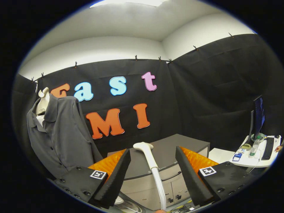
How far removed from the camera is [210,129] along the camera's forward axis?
856mm

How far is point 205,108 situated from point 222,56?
709mm

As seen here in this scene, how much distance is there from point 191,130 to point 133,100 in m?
0.91

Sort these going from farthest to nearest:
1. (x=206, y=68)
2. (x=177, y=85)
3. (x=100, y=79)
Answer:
(x=177, y=85) > (x=100, y=79) > (x=206, y=68)

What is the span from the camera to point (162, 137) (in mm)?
1213

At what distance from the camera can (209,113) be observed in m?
0.86

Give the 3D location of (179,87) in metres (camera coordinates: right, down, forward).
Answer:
(0.531, -0.311, 1.258)

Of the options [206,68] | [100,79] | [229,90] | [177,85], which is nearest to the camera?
[229,90]

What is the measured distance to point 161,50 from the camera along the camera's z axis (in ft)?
6.57

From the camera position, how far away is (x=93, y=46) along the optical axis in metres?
1.35

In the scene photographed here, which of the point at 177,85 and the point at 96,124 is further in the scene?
the point at 177,85

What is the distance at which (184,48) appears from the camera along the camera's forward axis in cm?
147.2

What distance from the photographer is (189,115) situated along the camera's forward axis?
3.811 ft

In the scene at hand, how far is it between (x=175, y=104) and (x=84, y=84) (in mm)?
1256

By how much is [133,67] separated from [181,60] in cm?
68.4

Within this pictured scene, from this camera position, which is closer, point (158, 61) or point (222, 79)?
point (222, 79)

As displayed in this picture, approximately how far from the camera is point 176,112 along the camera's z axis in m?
1.31

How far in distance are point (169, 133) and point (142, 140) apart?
403 millimetres

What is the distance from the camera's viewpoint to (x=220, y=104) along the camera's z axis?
721mm

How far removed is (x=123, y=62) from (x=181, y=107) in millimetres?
1092

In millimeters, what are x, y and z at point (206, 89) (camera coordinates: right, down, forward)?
(706, -219, 860)

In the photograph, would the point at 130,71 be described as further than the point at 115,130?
Yes

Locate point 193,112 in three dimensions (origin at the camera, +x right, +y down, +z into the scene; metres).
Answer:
(0.654, 0.079, 1.101)
